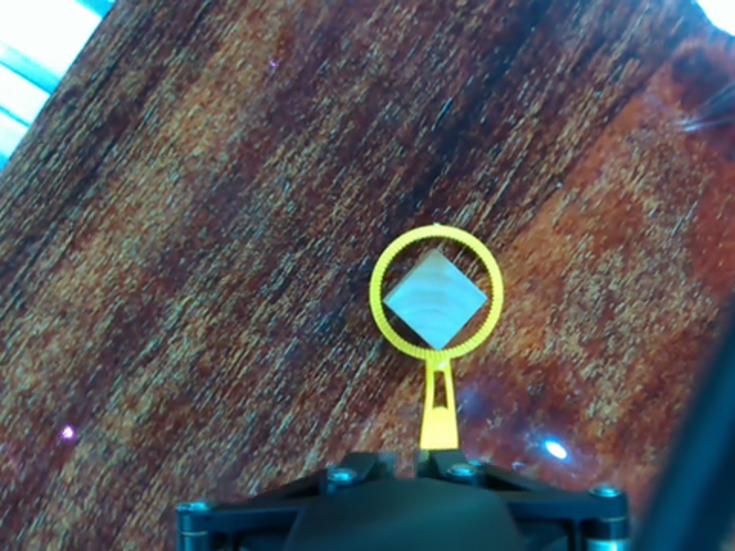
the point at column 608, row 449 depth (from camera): 12.3 inches
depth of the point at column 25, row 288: 12.0 inches
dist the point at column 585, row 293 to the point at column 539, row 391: 2.0 inches
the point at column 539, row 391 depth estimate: 12.3 inches
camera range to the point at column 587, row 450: 12.3 inches
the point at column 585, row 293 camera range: 12.3 inches
